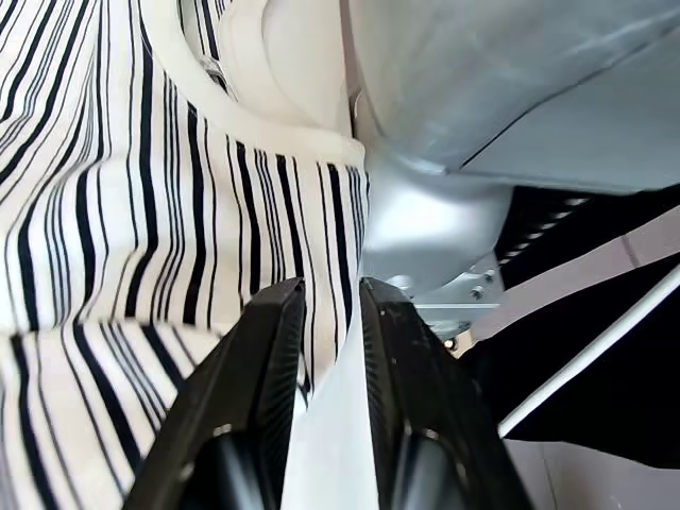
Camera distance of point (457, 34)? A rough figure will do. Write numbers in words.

nine centimetres

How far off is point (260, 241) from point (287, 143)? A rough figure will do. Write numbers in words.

five centimetres

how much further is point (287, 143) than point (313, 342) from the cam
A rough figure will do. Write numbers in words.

three centimetres

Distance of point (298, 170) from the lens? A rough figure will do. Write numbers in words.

fifteen centimetres

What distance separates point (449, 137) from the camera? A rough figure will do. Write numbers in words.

twelve centimetres

